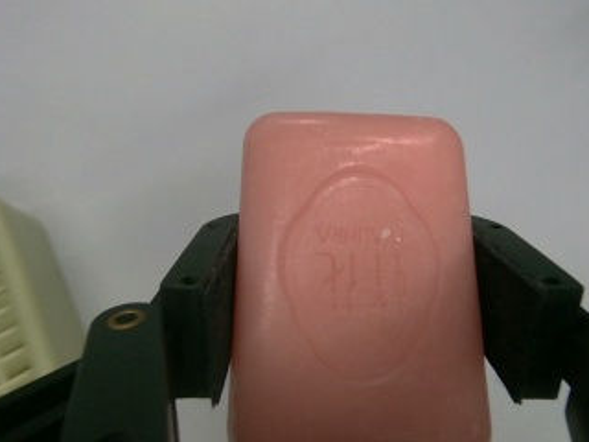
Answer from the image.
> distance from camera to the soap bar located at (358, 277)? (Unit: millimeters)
Around 78mm.
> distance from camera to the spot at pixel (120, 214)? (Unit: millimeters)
Around 202mm.
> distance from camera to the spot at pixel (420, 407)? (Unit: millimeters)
Around 73mm.
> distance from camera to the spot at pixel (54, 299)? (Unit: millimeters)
Around 168mm.
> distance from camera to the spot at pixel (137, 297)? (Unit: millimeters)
Around 185mm.
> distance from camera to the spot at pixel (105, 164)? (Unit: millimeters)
Around 214mm.
